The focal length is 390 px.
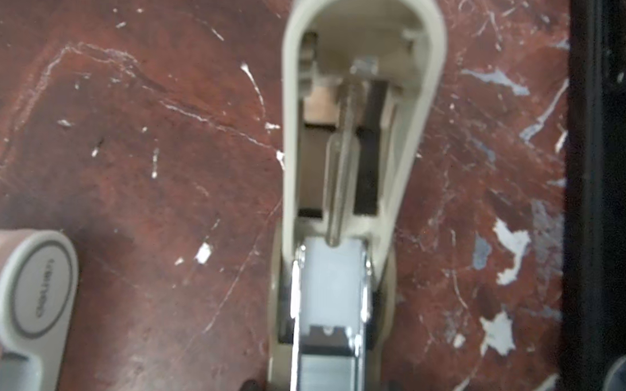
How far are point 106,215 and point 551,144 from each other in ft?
0.444

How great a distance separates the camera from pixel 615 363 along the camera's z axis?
0.319ft

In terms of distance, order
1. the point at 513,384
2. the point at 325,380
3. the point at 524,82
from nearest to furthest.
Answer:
the point at 325,380 < the point at 513,384 < the point at 524,82

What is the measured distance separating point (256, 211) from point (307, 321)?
3.9 cm

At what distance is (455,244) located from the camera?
0.112 metres

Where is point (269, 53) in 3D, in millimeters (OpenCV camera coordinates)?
(-14, -43, 124)

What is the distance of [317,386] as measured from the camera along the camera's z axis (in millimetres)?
84

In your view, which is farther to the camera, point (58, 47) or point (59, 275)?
point (58, 47)

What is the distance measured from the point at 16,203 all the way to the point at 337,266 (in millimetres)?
95

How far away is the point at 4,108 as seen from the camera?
0.118m

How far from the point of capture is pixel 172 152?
0.116m

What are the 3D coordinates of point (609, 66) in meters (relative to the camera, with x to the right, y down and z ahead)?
(0.091, -0.037, 0.116)

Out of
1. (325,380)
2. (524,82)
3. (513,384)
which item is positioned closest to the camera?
(325,380)

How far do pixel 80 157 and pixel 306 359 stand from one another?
86 millimetres

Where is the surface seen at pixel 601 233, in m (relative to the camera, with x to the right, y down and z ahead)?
(0.078, 0.009, 0.105)

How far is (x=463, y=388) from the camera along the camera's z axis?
104 mm

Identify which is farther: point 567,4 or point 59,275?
point 567,4

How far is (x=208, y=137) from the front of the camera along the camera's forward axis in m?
0.118

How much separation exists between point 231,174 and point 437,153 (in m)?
0.063

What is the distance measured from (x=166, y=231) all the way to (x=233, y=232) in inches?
0.75

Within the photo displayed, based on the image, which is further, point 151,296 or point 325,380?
point 151,296

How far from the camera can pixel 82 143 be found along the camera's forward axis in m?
0.116

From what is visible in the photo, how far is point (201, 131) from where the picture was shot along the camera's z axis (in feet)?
0.387
